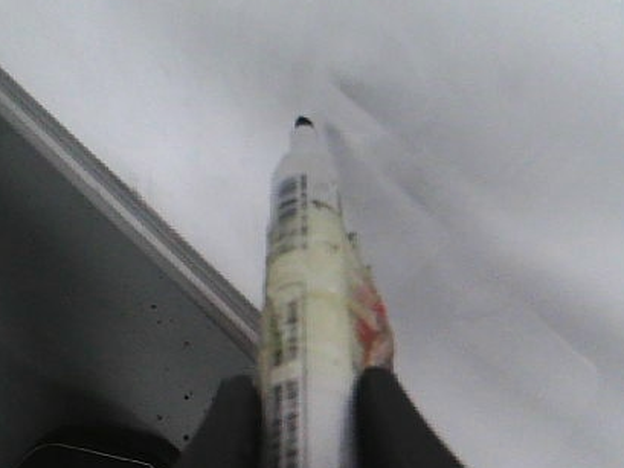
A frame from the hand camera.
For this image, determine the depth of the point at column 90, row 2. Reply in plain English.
The depth of the point at column 90, row 2 is 233 millimeters.

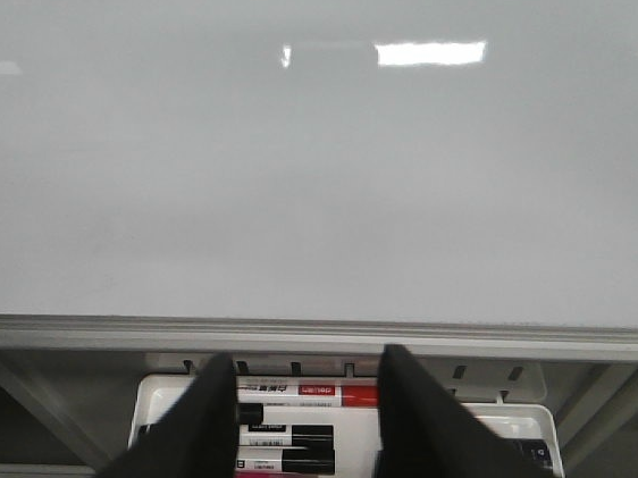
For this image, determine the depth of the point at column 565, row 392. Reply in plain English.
The depth of the point at column 565, row 392 is 425 millimeters.

